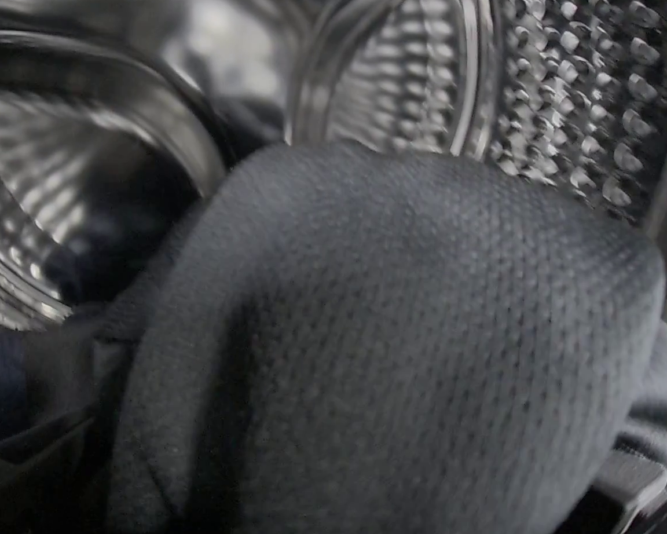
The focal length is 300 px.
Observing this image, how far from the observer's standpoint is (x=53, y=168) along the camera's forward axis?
13.1cm

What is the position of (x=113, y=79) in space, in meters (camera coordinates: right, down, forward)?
(-0.115, -0.101, 0.115)

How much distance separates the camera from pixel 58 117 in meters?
0.114

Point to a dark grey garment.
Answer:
(390, 357)

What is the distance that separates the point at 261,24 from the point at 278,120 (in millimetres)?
57

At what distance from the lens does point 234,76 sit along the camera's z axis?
0.138 meters

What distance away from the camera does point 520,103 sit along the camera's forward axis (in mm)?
200

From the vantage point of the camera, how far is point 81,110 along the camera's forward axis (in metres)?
0.118

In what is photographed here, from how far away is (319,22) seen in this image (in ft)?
0.480

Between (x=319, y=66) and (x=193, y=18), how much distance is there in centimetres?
7.7

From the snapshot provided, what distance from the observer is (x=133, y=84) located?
0.396 feet

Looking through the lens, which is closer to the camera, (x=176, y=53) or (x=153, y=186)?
(x=176, y=53)

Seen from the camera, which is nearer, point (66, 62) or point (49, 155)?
point (66, 62)

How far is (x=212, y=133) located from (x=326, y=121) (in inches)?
2.85

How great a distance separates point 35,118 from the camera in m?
0.108

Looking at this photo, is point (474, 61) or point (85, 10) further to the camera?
point (474, 61)

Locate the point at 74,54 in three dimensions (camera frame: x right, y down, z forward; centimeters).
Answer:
(-13.5, -11.5, 10.0)

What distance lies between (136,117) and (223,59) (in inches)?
2.28

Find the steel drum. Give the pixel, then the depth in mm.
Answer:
(78, 30), 94 mm
